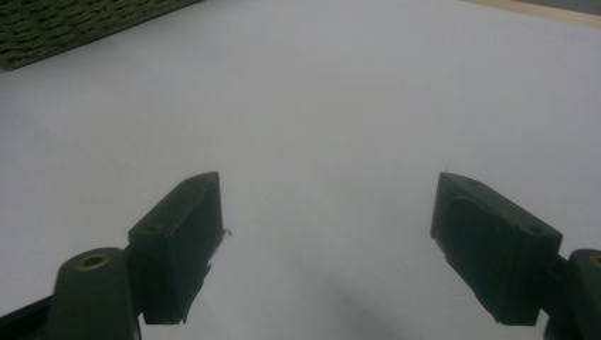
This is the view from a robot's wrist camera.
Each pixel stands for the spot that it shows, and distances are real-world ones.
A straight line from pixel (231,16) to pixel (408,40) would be 21.9 centimetres long.
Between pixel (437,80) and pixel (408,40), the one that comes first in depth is pixel (437,80).
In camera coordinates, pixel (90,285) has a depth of 5.6 centimetres.
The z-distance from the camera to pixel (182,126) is 23.9 centimetres.
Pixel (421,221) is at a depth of 16.7 centimetres.
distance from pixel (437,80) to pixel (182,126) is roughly 21.1 centimetres
